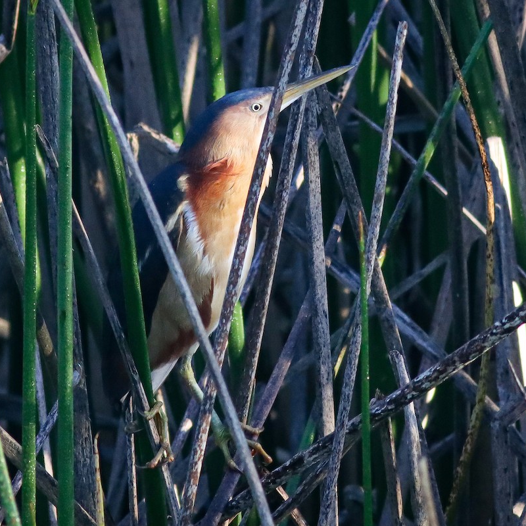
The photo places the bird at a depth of 755 mm.
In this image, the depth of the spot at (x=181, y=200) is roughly 753 mm.
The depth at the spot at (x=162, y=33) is 695 mm.
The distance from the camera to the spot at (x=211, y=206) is 760 mm.
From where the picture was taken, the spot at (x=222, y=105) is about 731 mm away.
